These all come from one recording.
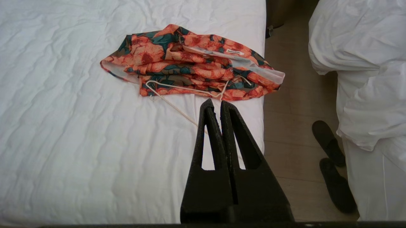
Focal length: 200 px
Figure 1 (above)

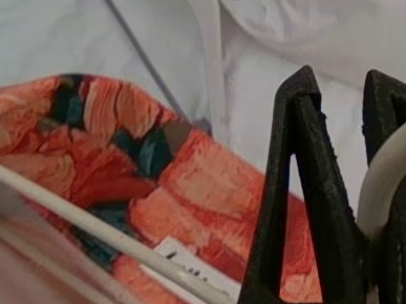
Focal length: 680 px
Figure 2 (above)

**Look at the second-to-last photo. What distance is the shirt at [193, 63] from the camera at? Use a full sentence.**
The camera sees the shirt at [193, 63] at a depth of 0.625 meters.

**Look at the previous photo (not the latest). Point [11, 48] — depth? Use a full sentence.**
The picture puts point [11, 48] at a depth of 0.691 meters.

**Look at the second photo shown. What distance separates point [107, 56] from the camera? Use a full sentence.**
Looking through the camera, point [107, 56] is about 1.005 meters away.

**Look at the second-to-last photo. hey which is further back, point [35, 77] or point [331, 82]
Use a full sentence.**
Out of point [35, 77] and point [331, 82], the one further from the camera is point [331, 82].

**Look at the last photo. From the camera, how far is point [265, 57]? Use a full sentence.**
Point [265, 57] appears at a camera distance of 1.012 meters.

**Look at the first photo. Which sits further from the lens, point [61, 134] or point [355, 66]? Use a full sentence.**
Of point [355, 66] and point [61, 134], the one with the larger depth is point [355, 66].

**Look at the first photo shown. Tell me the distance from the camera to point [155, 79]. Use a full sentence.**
Point [155, 79] sits 0.625 meters from the camera.

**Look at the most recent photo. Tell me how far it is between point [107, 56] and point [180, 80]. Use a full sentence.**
The distance separating point [107, 56] and point [180, 80] is roughly 0.112 meters.

